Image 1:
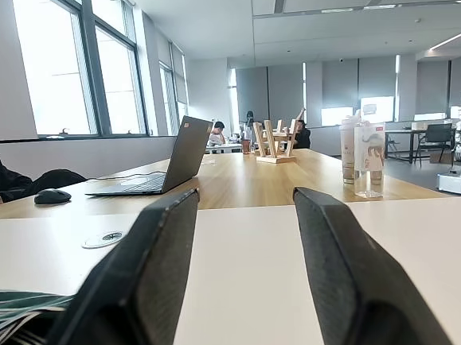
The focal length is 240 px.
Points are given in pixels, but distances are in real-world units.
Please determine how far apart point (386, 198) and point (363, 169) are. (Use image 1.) It comes to 0.08 metres.
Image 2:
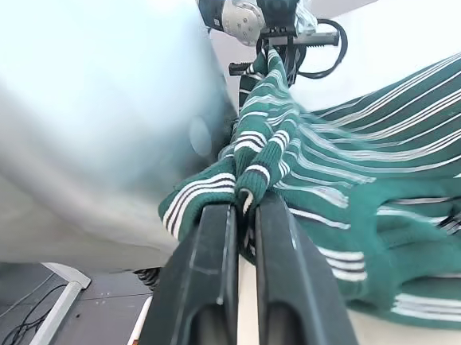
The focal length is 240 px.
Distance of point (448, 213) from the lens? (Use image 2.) 0.17 metres, roughly.
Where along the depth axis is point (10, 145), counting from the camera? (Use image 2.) 0.13 metres from the camera.
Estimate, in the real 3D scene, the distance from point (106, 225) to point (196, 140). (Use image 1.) Somewhere around 0.50 metres.
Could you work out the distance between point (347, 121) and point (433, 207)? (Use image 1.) About 0.30 metres, straight-line.
